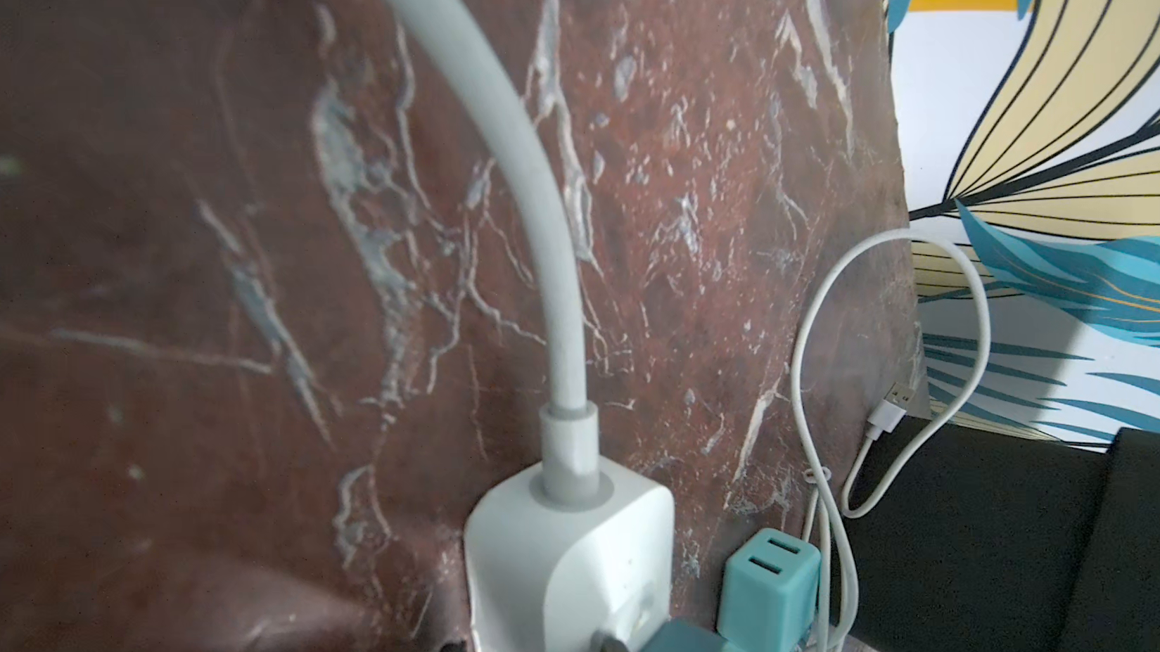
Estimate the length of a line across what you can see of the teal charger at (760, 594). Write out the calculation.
True size: about 3.9 cm
Edges: (721, 588), (814, 603)
Size in the image = sqrt((814 - 721)^2 + (603 - 588)^2) = 94 px
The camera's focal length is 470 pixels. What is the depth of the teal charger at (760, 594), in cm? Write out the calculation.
Depth = focal length * true size / size in the image = 470 * 3.9 / 94 = 19.5 cm
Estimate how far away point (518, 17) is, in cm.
8.1
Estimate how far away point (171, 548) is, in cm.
6.4
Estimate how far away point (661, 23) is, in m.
0.105
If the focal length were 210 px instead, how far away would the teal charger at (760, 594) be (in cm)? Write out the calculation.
Depth = focal length * true size / size in the image = 210 * 3.9 / 94 = 8.7 cm
